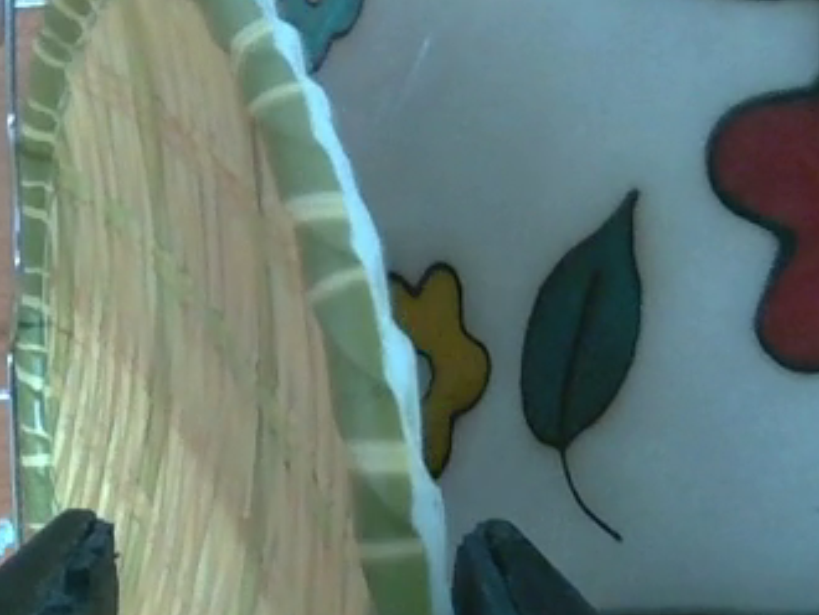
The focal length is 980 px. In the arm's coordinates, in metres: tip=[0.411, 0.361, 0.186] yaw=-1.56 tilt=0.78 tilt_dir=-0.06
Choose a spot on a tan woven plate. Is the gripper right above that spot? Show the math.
Tan woven plate: at (219, 393)
Going straight down, the gripper lands at: (259, 537)
Gap right in the picture: about -0.009 m
Gap up in the picture: about 0.022 m
Picture right, in the arm's axes = (cos(yaw), sin(yaw)) = (cos(-1.56), sin(-1.56)) = (0.011, -1.000)
Picture up, in the arm's axes = (-sin(yaw), cos(yaw)) = (1.000, 0.011)
Move = gap right * picture right + gap up * picture up = -0.009 * (0.011, -1.000) + 0.022 * (1.000, 0.011) = (0.022, 0.009) m
Target = tip + move = (0.411, 0.361) + (0.022, 0.009) = (0.433, 0.370) m
Length of the move = sqrt(0.022^2 + 0.009^2) = 0.024 m
Lined up (within 0.02 m)? 0.024 >= 0.02, so no
